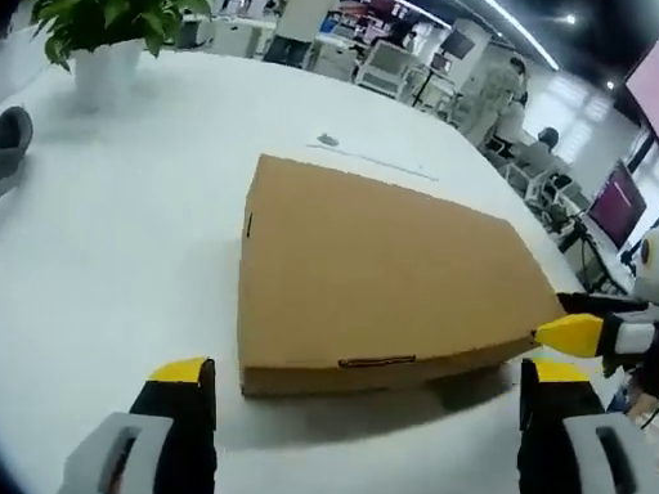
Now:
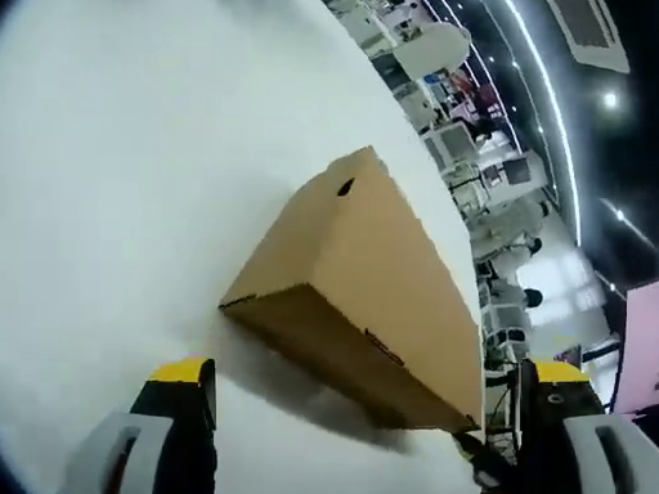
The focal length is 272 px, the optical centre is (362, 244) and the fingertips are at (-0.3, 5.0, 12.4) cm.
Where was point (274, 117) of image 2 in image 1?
[190, 189]
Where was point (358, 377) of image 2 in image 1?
[389, 384]
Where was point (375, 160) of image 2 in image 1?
[274, 163]
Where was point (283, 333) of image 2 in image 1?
[292, 392]
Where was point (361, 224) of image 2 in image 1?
[288, 240]
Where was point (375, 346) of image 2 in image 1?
[367, 367]
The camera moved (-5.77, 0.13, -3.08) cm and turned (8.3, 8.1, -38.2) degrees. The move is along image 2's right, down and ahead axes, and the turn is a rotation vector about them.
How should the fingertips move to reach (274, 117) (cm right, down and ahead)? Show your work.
In image 1: (190, 189)
Lens distortion: too large to triangulate
Depth by eye ≈ 27.1 cm
Right of the camera ≈ -9.9 cm
Down from the camera ≈ -14.2 cm
From the fingertips = (right, down, depth) − fingertips = (-9.9, -14.2, 27.1) − (-0.3, 5.0, 12.4) = (-9.6, -19.2, 14.7) cm
If I closed now, would that point be between the fingertips? no
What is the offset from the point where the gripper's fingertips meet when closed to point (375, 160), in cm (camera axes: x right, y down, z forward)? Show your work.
In image 1: (274, 163)
Lens distortion: small
Corrected for the turn = (274, 163) rotated by (-8.3, -8.1, 38.2) degrees = (295, 151)
Shift in x = 295 − 375 = -80 px
Pixels from centre = 295 − 362 = -67 px
Depth = (focal length × move right − pixels from centre × move ahead) / shift = (272 × (-5.77) − (-67) × (-3.08)) / (-80) = (-1569.44 − 206.36) / (-80) = -1775.8 / (-80) = 22.2 cm
Right of the camera ≈ 1.0 cm
Down from the camera ≈ -7.1 cm
From the fingertips = (right, down, depth) − fingertips = (1.0, -7.1, 22.2) − (-0.3, 5.0, 12.4) = (1.3, -12.1, 9.8) cm
If I closed now, would that point be between the fingertips? no
